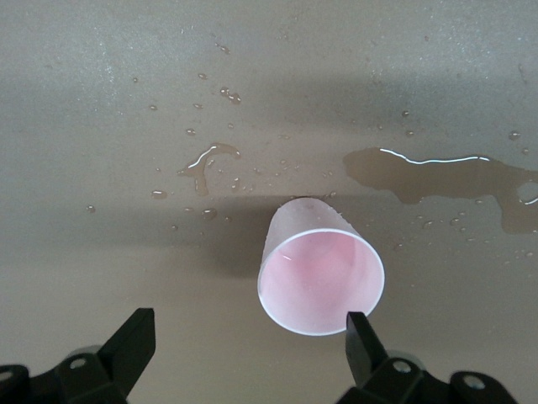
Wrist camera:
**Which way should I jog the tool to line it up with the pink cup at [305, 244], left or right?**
right

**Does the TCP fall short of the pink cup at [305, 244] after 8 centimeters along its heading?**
yes

